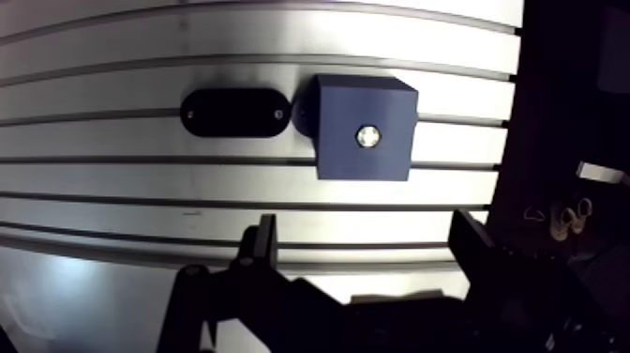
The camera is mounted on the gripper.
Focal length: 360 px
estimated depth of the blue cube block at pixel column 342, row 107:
25.9 centimetres
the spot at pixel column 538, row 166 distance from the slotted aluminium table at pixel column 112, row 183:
166.9 centimetres
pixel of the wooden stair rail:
wooden stair rail not visible
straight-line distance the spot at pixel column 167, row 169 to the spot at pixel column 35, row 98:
18.6 centimetres
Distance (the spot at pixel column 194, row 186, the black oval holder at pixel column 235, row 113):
9.7 centimetres
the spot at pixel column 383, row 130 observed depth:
26.6 centimetres
